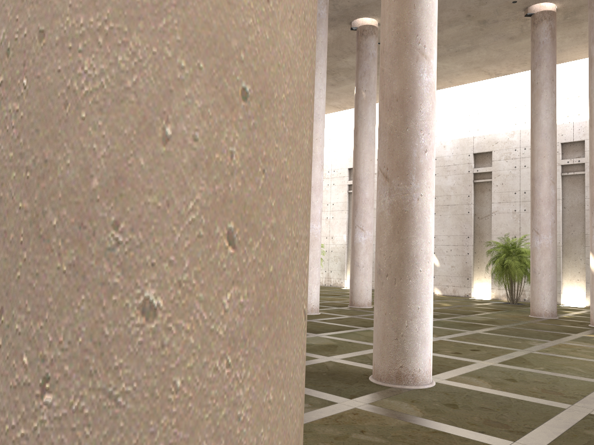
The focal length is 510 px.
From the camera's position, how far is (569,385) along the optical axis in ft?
23.4

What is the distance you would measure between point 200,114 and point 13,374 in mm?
499

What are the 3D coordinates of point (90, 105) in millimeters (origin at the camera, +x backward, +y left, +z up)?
(-812, 326, 184)

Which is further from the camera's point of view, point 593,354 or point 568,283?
point 568,283

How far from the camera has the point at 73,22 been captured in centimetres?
82

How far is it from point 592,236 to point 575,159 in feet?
31.8

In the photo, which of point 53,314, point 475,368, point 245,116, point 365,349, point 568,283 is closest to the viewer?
point 53,314

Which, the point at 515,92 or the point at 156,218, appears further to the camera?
the point at 515,92

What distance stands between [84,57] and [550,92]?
62.2 feet

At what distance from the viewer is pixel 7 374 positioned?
78 cm

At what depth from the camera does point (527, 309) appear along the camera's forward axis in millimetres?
19783

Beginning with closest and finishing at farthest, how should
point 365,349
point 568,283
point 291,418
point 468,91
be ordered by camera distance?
point 291,418 → point 365,349 → point 568,283 → point 468,91

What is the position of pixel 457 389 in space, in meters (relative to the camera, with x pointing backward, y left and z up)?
(-6.68, -2.09, -2.17)

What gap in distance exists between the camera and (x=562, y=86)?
23668 millimetres

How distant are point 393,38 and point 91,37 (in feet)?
22.5

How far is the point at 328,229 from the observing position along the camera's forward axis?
32.5 m

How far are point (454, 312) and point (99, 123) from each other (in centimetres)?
1816

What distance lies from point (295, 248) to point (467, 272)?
26.6m

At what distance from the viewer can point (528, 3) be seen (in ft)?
57.0

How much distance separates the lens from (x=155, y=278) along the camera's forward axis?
817mm

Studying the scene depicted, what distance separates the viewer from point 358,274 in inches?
717

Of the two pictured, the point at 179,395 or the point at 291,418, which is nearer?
the point at 179,395

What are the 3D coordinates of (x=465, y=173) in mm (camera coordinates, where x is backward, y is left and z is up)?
(-26545, -8696, 2529)
